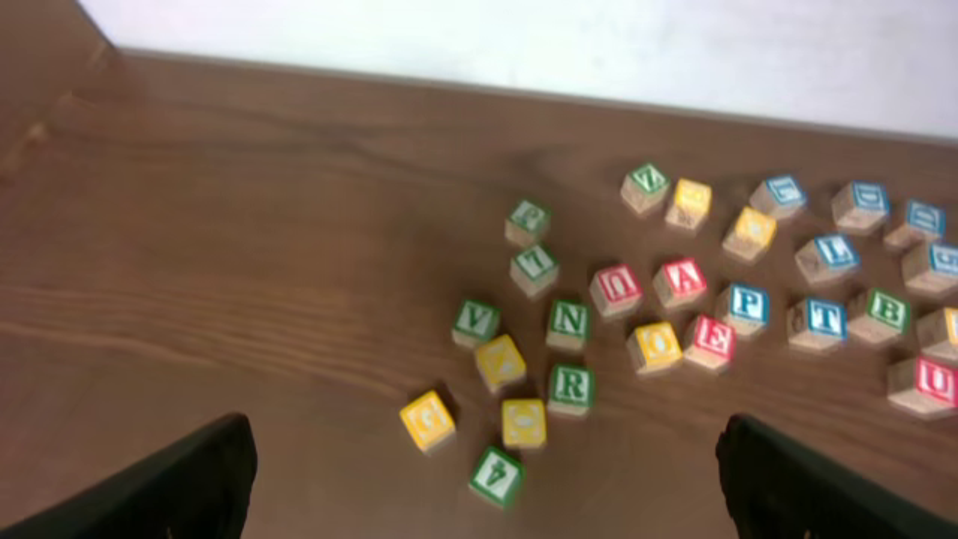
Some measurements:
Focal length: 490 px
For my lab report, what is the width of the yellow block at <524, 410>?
3.0 cm.
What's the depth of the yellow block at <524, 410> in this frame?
35.6 cm.
